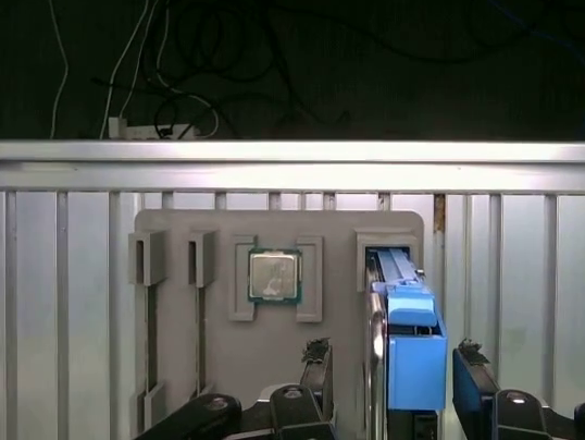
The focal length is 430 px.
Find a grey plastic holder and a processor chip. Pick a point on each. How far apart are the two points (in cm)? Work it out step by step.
Grey plastic holder: at (207, 338), depth ≈ 30.9 cm
Processor chip: at (274, 269), depth ≈ 29.5 cm
Gap in the image plane ≈ 7.4 cm
Depth gap = 30.9 − 29.5 = 1.4 cm
Total distance = √(gap in the image plane² + depth gap²) = √(7.4² + 1.4²) = 7.5 cm
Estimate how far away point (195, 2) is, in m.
1.16
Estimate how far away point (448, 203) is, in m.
0.31
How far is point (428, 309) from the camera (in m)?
0.15
